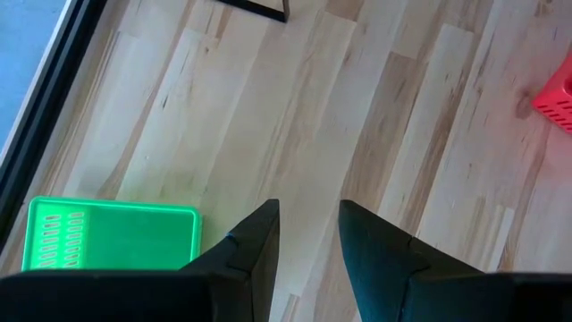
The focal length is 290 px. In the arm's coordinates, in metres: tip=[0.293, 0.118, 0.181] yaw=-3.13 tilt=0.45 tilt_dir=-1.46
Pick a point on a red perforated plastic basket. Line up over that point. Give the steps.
Red perforated plastic basket: pixel (552, 101)
Going straight down, the gripper lands at: (307, 201)
Gap right in the picture ≈ 0.228 m
Gap up in the picture ≈ 0.092 m
Picture right, in the arm's axes = (cos(yaw), sin(yaw)) = (cos(-3.13), sin(-3.13)) = (-1.000, -0.012)
Picture up, in the arm's axes = (-sin(yaw), cos(yaw)) = (0.012, -1.000)
Move = gap right × picture right + gap up × picture up = 0.228 × (-1.000, -0.012) + 0.092 × (0.012, -1.000) = (-0.227, -0.095) m
Target = tip + move = (0.293, 0.118) + (-0.227, -0.095) = (0.066, 0.023) m
Distance to move = √((-0.227)² + (-0.095)²) = 0.246 m
Already lined up (within 0.02 m)? 0.246 ≥ 0.02, so no
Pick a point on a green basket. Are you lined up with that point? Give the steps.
Green basket: pixel (86, 233)
Going straight down, the gripper lands at: (307, 201)
Gap right in the picture ≈ -0.235 m
Gap up in the picture ≈ -0.035 m
Picture right, in the arm's axes = (cos(yaw), sin(yaw)) = (cos(-3.13), sin(-3.13)) = (-1.000, -0.012)
Picture up, in the arm's axes = (-sin(yaw), cos(yaw)) = (0.012, -1.000)
Move = gap right × picture right + gap up × picture up = -0.235 × (-1.000, -0.012) + (-0.035) × (0.012, -1.000) = (0.235, 0.038) m
Target = tip + move = (0.293, 0.118) + (0.235, 0.038) = (0.528, 0.156) m
Distance to move = √(0.235² + 0.038²) = 0.238 m
Lined up (within 0.02 m)? 0.238 ≥ 0.02, so no
